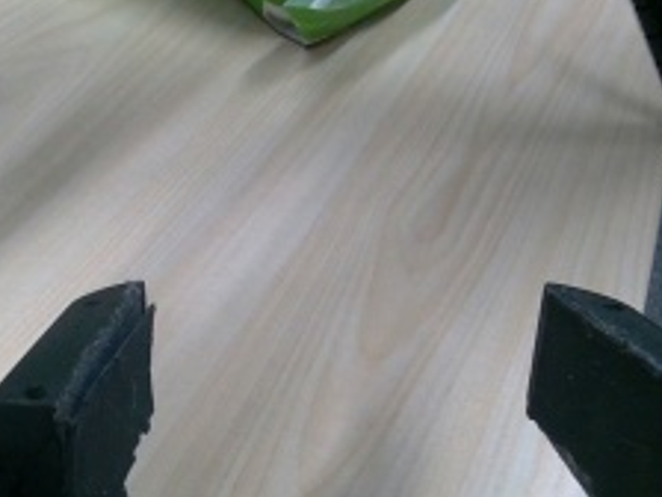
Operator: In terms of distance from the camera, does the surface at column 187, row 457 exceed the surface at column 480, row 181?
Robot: no
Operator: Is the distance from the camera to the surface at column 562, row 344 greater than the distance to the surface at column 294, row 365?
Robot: no
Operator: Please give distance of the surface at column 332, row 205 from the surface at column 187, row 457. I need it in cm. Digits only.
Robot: 10.0
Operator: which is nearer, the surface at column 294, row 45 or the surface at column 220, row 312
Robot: surface at column 220, row 312
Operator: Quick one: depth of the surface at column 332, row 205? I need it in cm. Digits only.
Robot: 22.2
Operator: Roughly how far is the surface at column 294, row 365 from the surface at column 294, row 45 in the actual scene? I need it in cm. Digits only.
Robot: 16.2
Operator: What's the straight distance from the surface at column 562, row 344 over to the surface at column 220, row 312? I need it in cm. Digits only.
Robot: 11.4
